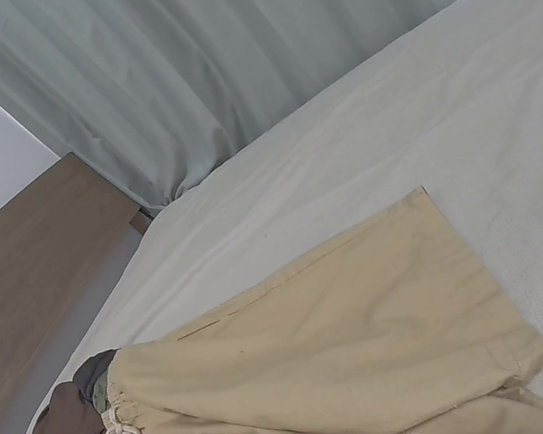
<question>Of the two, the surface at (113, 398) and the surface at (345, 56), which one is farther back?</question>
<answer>the surface at (345, 56)</answer>
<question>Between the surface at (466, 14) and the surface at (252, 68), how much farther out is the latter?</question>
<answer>40.3 cm</answer>
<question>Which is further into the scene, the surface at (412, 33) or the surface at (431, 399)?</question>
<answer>the surface at (412, 33)</answer>
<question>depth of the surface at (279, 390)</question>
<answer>23.0 cm</answer>
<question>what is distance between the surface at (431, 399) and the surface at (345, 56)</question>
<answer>107.6 cm</answer>
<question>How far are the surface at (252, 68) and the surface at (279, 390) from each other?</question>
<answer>106.9 cm</answer>
